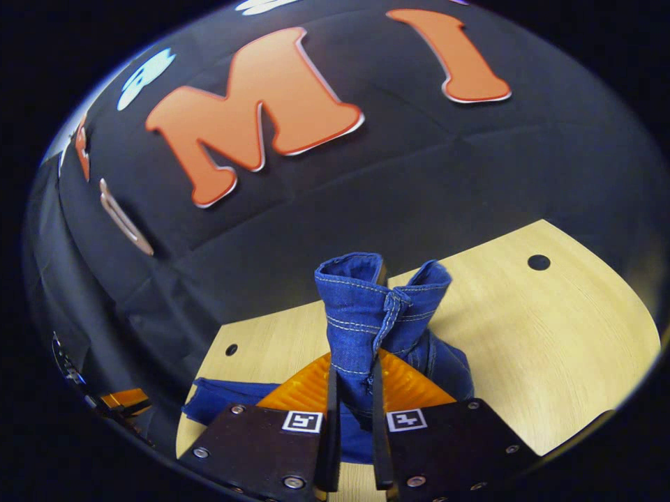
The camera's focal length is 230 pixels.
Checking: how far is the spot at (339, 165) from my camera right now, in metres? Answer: 0.358
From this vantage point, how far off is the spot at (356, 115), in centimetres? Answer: 29.6
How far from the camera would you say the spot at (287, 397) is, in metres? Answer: 0.079
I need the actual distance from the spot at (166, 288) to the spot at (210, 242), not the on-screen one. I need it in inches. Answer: 14.0
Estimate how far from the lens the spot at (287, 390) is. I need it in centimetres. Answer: 8.5
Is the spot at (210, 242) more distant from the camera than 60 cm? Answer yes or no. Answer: No.
